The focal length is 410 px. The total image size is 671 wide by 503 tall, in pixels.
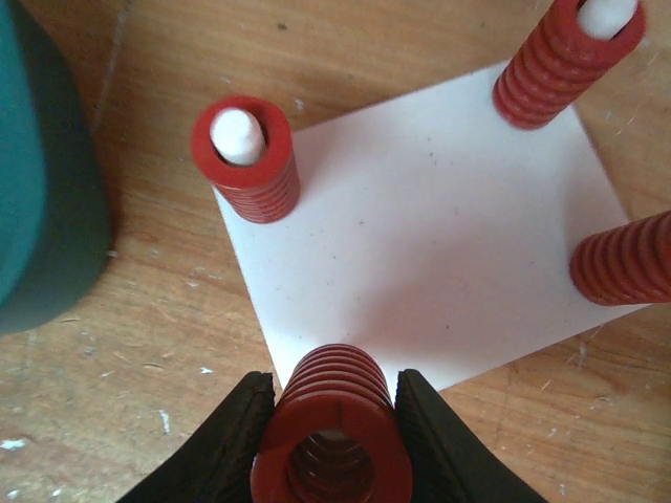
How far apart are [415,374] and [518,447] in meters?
0.118

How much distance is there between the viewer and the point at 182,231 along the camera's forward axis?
0.594 feet

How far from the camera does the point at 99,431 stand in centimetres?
16.7

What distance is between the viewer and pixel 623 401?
0.174m

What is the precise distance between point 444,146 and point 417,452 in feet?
0.442

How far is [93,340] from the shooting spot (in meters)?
0.173

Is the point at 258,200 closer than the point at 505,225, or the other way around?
the point at 258,200

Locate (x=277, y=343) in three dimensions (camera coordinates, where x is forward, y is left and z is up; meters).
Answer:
(0.161, 0.022, -0.037)

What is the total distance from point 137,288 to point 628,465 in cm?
22.2

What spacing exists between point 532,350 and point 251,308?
0.117 meters

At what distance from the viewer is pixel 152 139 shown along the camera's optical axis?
0.187 metres

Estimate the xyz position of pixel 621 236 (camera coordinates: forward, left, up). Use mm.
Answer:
(138, -99, 4)

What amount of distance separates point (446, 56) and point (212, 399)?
0.192 metres

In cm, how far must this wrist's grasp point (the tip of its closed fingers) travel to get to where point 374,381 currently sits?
0.9

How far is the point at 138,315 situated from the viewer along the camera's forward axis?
0.175 metres

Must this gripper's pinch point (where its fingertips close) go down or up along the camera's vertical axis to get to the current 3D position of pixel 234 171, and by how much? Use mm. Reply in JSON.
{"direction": "up", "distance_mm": 56}

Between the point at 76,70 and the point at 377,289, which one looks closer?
the point at 377,289

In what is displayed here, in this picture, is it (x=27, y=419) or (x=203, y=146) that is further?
(x=27, y=419)

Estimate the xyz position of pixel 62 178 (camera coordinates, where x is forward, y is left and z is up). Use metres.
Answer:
(0.127, 0.085, 0.022)

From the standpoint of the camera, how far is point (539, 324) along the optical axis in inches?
6.44

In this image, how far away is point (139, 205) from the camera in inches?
7.17

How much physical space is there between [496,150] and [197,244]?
0.448 feet

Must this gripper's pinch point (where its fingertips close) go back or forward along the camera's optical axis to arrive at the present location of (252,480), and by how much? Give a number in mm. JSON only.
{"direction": "back", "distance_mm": 19}

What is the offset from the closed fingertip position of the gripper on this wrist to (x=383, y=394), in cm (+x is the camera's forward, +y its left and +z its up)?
(-0.6, -1.0, 0.1)

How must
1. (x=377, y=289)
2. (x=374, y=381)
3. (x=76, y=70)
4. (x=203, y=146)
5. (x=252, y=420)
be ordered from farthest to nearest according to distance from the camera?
1. (x=76, y=70)
2. (x=377, y=289)
3. (x=203, y=146)
4. (x=374, y=381)
5. (x=252, y=420)

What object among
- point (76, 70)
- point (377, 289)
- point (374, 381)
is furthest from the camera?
point (76, 70)

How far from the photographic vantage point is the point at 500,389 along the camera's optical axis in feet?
0.570
